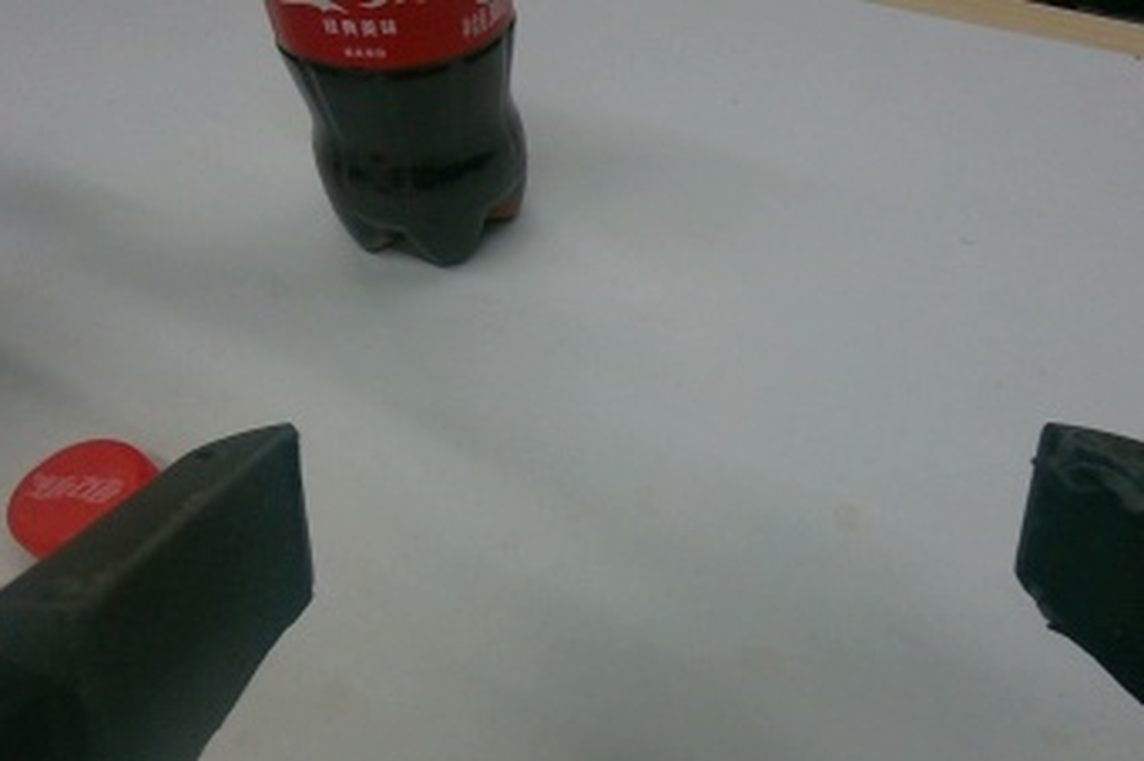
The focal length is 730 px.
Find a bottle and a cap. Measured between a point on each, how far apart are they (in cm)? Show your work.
Bottle: at (417, 152), depth ≈ 19.2 cm
Cap: at (82, 491), depth ≈ 16.1 cm
Gap across the image ≈ 10.9 cm
Depth gap = 19.2 − 16.1 = 3.1 cm
Straight-line distance = √(gap across the image² + depth gap²) = √(10.9² + 3.1²) = 11.3 cm
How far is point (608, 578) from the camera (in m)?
0.163
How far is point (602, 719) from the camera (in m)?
0.145
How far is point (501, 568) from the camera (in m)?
0.165
